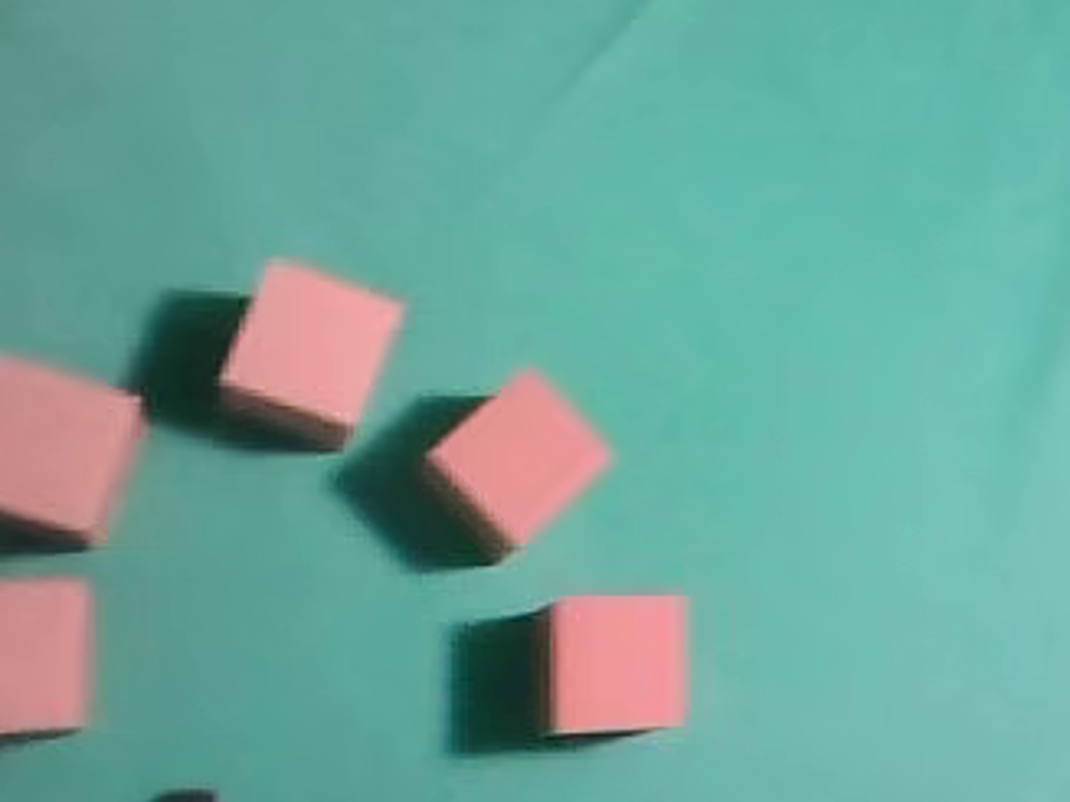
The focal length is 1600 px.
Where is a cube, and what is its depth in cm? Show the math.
Position in the image: (319, 335)
Opposite edges: (277, 426), (339, 282)
Apparent span = √((339 - 277)² + (426 - 282)²) = 157 px
Real span ≈ 3.6 cm
Distance = focal length × real span / apparent span = 1600 × 3.6 / 157 = 36.7 cm
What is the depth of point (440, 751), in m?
0.378
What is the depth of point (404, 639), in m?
0.381
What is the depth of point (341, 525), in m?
0.382
